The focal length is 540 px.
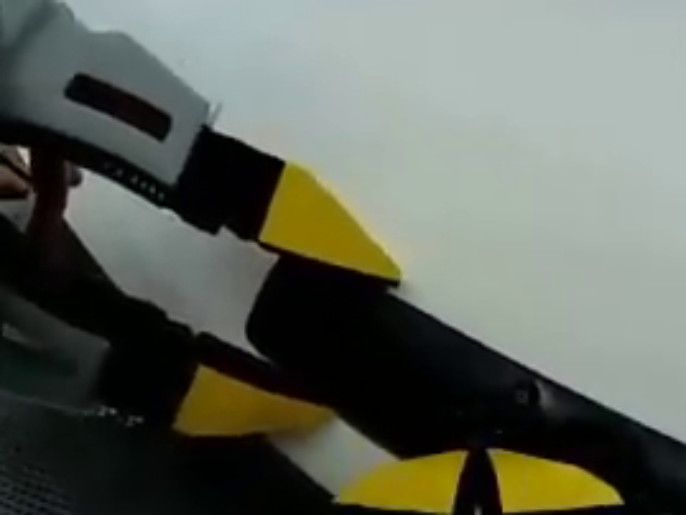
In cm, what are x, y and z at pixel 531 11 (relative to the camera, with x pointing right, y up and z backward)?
(6.2, 8.5, -16.3)

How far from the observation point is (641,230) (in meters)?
0.13

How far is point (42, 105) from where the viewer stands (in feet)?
0.34

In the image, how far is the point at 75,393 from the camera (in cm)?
12.3

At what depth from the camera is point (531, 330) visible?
0.470 feet

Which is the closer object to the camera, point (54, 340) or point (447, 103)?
point (54, 340)

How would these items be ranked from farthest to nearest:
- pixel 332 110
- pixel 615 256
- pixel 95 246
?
1. pixel 95 246
2. pixel 332 110
3. pixel 615 256

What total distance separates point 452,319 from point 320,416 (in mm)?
49

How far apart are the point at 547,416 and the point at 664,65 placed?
11.2 centimetres

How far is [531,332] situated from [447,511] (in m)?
0.07

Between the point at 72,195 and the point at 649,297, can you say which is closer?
the point at 649,297

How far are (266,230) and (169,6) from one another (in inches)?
8.20

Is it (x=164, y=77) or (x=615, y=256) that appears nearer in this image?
(x=164, y=77)

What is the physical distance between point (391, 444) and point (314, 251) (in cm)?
5.6

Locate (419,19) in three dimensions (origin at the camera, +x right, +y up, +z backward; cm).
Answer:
(2.5, 8.8, -18.4)

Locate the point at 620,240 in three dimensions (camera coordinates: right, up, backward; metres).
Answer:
(0.076, 0.004, -0.135)

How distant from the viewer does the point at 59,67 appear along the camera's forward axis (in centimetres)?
10.3

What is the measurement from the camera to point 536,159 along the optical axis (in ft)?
0.50

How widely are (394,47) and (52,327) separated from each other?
0.482 feet

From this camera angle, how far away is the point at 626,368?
0.13 m

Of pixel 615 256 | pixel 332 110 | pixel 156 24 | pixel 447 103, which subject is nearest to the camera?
pixel 615 256

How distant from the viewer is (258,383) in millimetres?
144

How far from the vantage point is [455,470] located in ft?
0.32
